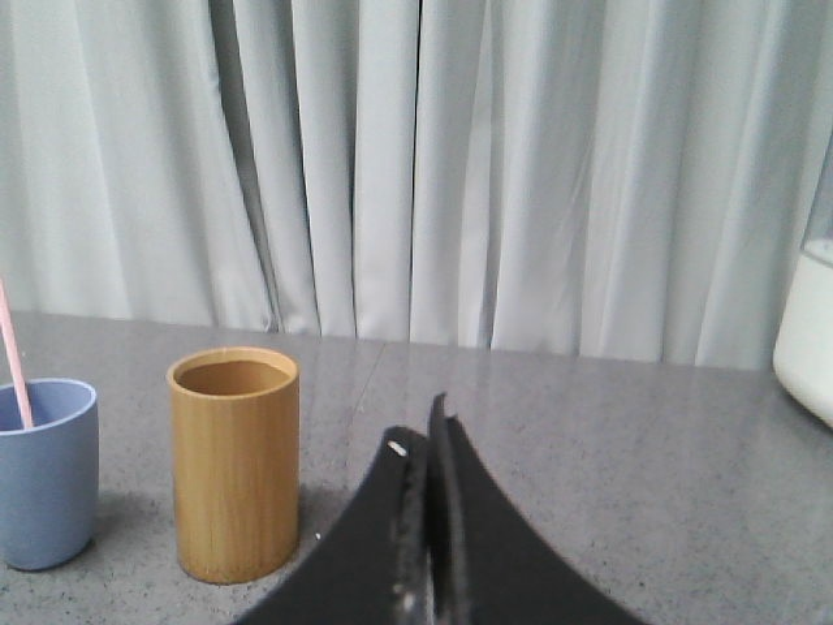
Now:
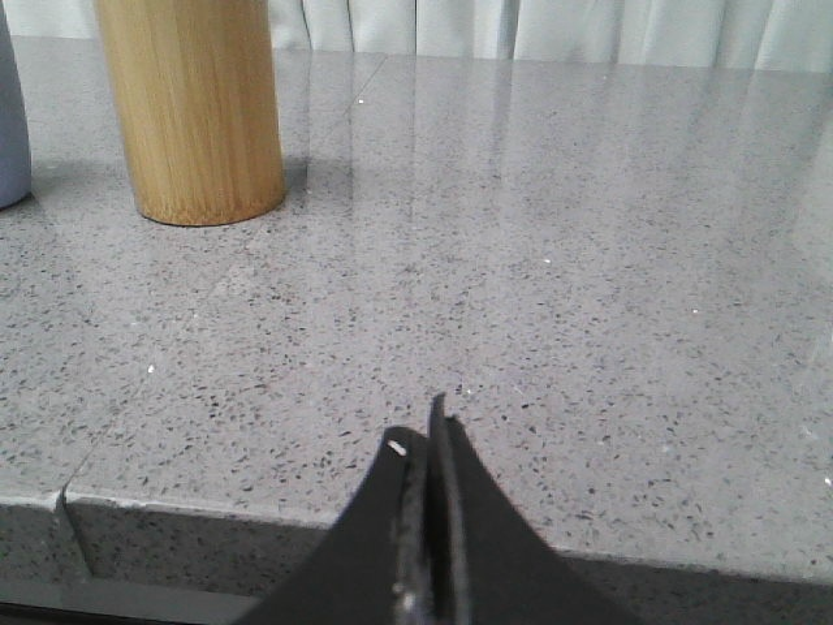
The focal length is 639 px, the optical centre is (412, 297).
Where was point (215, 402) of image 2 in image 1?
out of view
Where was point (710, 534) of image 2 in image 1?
out of view
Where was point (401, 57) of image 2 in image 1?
[397, 346]
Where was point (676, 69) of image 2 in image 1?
[628, 364]
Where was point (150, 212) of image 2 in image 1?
[189, 569]
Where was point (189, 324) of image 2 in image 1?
out of view
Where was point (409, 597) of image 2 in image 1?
on the gripper
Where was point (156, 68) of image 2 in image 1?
[212, 473]
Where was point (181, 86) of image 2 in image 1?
[229, 485]
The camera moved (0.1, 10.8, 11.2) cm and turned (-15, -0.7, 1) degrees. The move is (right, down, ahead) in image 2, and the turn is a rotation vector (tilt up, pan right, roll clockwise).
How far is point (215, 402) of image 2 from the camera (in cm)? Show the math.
In image 1: out of view, so can't triangulate
Depth ≈ 21.9 cm
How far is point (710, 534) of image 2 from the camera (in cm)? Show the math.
In image 1: out of view, so can't triangulate
Depth ≈ 17.7 cm
